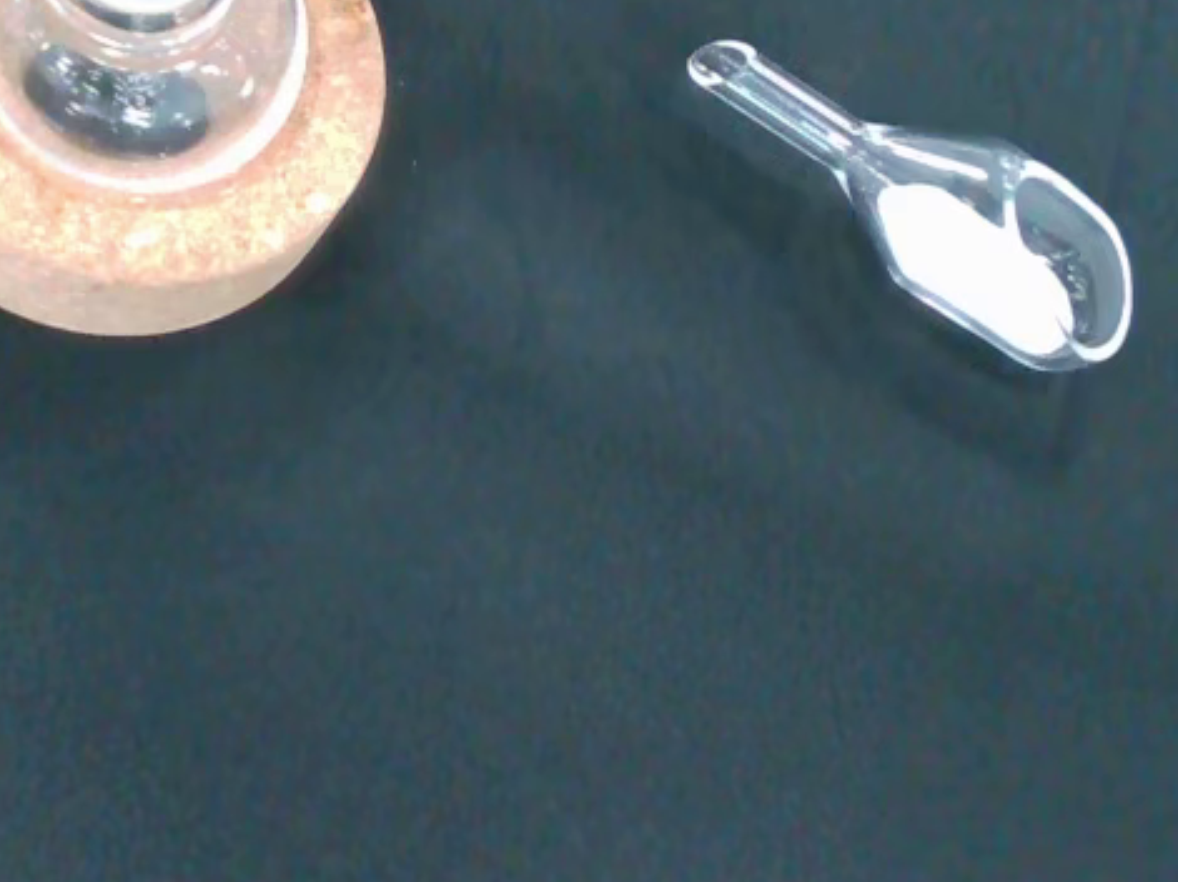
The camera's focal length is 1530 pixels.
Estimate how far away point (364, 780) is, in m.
0.25
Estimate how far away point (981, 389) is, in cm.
32.2
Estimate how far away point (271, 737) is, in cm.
24.5
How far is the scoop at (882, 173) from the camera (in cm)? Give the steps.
Real size ~ 10.8 cm
Edge pixels: (690, 56), (1131, 325)
Size in pixels = sqrt((1131 - 690)**2 + (325 - 56)**2) = 517 px
Depth = focal length * real size / size in pixels = 1530 * 10.8 / 517 = 32.0 cm
